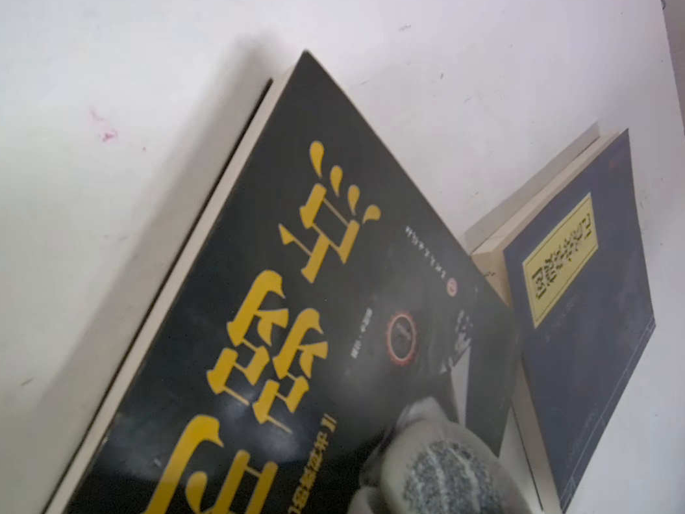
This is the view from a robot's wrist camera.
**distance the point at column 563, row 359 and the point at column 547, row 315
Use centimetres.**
Roughly 2.5 centimetres.

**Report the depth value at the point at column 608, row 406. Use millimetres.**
The point at column 608, row 406 sits about 279 millimetres away.

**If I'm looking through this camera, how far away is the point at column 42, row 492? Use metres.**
Roughly 0.070 metres.

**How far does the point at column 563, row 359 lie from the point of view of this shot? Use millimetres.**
It's 236 millimetres away.

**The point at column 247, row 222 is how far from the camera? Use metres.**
Depth: 0.101 metres.

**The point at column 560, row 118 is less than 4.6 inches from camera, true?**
no

